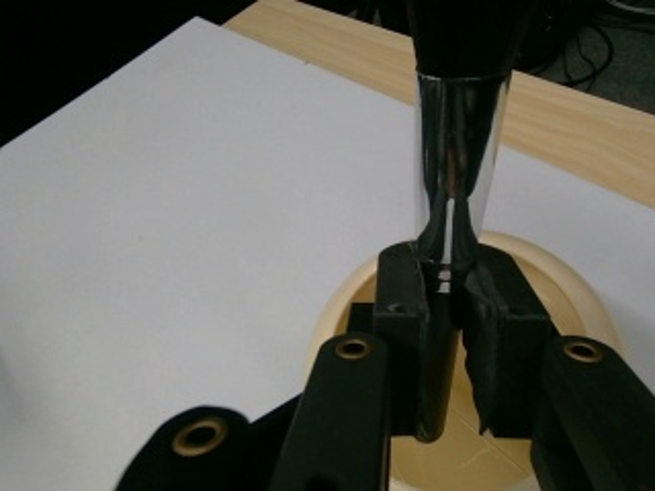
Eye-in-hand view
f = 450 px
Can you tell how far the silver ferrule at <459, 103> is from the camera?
About 7 cm from the camera.
